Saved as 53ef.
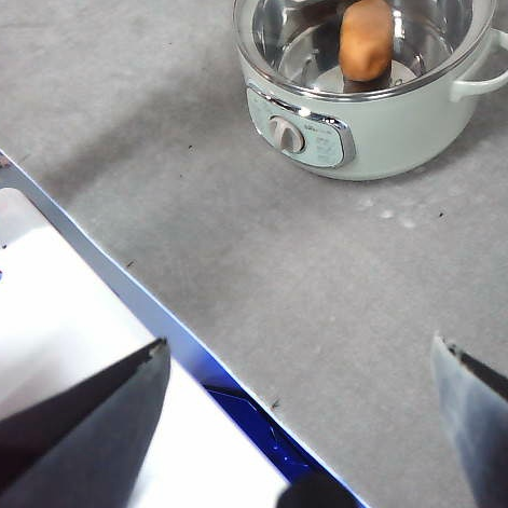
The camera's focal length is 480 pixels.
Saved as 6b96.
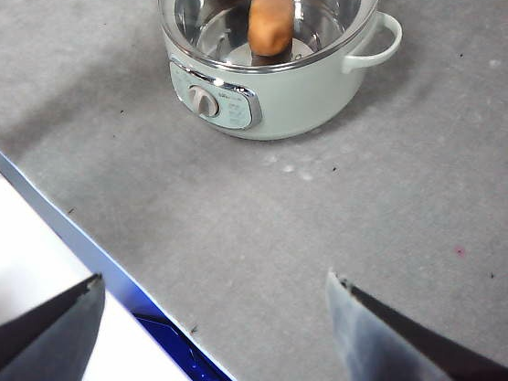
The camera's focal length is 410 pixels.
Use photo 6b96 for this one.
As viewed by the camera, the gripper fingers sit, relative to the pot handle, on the left.
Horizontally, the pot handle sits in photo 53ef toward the right.
